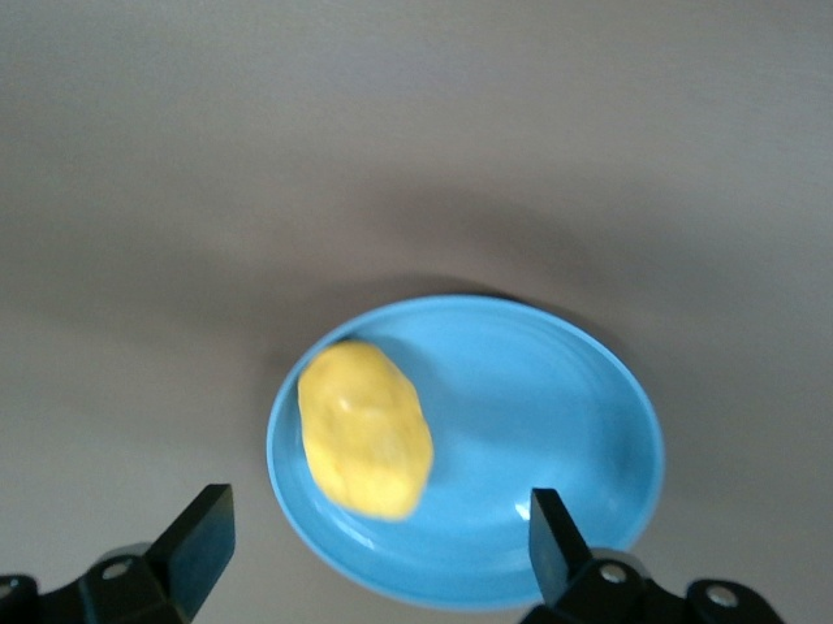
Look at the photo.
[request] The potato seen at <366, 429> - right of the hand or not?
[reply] no
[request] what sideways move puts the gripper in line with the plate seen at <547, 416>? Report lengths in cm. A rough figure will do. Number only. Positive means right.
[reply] 8
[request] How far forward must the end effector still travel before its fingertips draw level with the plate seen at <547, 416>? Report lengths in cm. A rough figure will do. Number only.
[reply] 9
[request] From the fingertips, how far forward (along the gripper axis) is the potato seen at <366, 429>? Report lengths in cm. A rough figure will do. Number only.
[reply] 5
